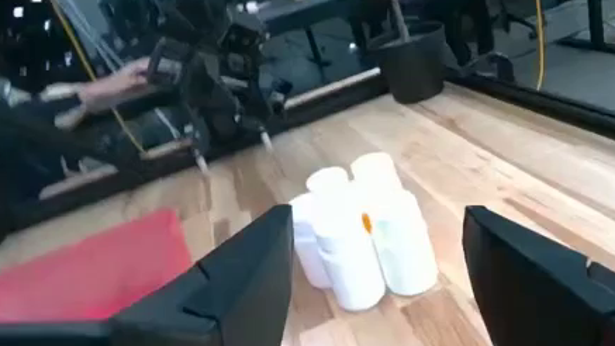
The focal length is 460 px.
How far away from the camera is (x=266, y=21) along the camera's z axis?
1177 mm

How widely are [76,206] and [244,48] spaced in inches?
15.32

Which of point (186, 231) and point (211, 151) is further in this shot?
point (211, 151)

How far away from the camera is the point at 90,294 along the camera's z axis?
44.4 centimetres

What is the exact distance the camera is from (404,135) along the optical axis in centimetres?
59.5

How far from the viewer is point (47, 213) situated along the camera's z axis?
0.725 metres

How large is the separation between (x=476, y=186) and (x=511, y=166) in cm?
4.6

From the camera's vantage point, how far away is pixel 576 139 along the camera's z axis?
1.469ft

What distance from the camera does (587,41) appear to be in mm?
3035

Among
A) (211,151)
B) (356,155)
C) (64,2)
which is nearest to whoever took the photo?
(356,155)

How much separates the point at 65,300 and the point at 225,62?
0.309 meters

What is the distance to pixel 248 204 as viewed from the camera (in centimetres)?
56.3

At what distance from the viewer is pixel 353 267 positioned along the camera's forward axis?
32.6 cm

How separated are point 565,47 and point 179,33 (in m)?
3.388

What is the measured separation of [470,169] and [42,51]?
3.576 metres

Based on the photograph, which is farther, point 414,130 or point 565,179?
point 414,130

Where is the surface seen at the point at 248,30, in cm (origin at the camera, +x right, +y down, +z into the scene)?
(-7.2, -17.5, 55.4)

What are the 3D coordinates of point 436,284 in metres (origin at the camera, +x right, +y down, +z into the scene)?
(0.097, 0.083, 0.338)

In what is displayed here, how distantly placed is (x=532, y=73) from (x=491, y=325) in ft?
10.681

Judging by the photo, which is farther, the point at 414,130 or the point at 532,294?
the point at 414,130

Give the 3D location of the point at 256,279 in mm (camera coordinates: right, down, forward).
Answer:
(-8, 17, 76)

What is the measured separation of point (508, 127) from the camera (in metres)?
0.524

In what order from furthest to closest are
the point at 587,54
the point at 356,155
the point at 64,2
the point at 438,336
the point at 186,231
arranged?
1. the point at 64,2
2. the point at 587,54
3. the point at 356,155
4. the point at 186,231
5. the point at 438,336
